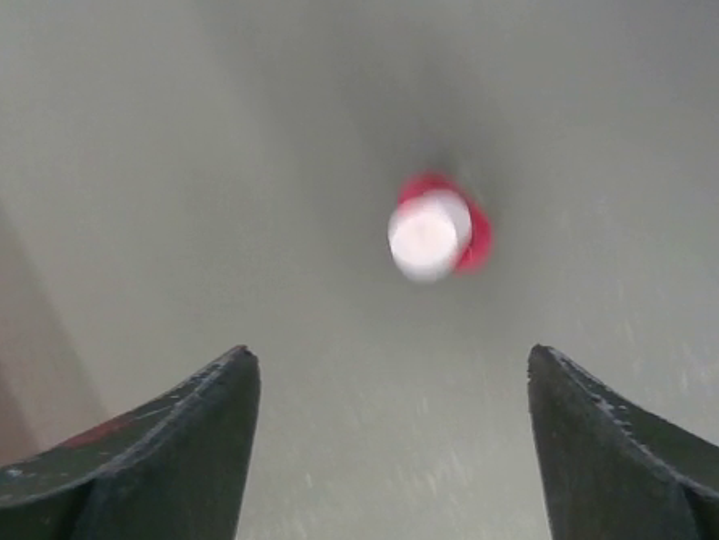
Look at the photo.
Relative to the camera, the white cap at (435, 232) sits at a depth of 17.4 centimetres.
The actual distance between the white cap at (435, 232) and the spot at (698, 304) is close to 10.0 centimetres.
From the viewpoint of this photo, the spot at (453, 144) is 21.4 centimetres away.
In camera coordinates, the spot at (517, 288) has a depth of 21.6 centimetres.
